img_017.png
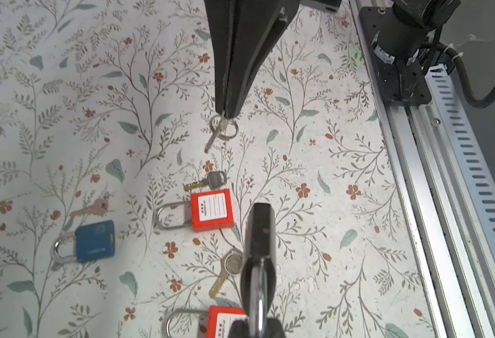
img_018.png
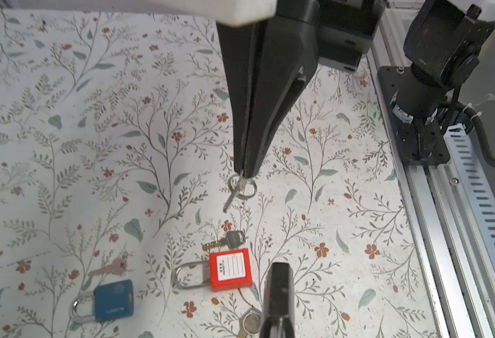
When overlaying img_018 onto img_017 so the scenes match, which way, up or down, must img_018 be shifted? Up.
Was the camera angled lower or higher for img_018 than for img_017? Higher.
